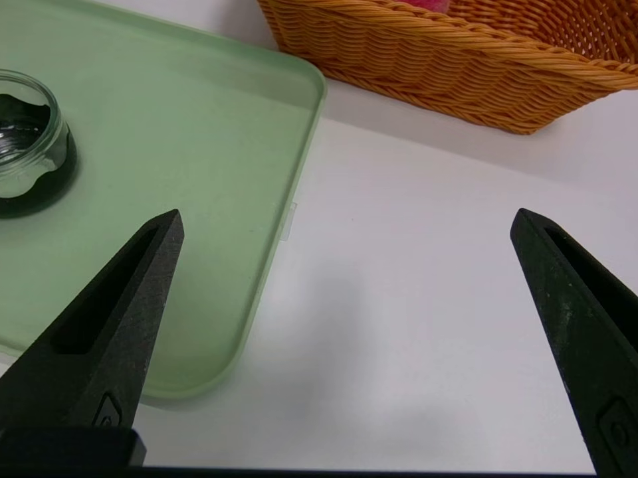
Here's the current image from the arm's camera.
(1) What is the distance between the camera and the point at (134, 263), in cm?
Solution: It's 9.5 cm away.
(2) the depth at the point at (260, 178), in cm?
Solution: It's 29.1 cm away.
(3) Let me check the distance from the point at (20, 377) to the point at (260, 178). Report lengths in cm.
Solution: The distance is about 23.4 cm.
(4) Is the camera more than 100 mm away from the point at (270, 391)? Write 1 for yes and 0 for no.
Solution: 1
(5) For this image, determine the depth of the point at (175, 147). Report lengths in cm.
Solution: About 29.3 cm from the camera.
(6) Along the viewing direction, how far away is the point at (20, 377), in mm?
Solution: 66 mm or so.
